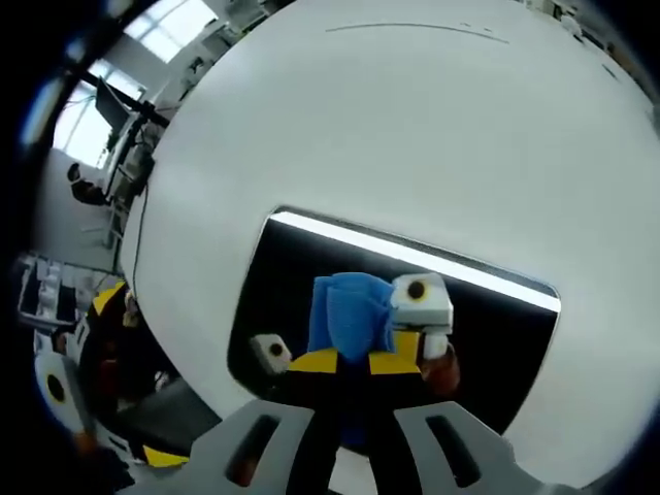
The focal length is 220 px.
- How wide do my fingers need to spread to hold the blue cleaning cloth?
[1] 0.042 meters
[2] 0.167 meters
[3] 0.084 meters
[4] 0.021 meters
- 1
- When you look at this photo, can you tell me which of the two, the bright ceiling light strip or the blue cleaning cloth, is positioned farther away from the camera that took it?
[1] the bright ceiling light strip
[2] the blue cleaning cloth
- 1
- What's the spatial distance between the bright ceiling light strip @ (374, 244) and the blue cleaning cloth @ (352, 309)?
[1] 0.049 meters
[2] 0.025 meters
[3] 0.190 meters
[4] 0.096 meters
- 1
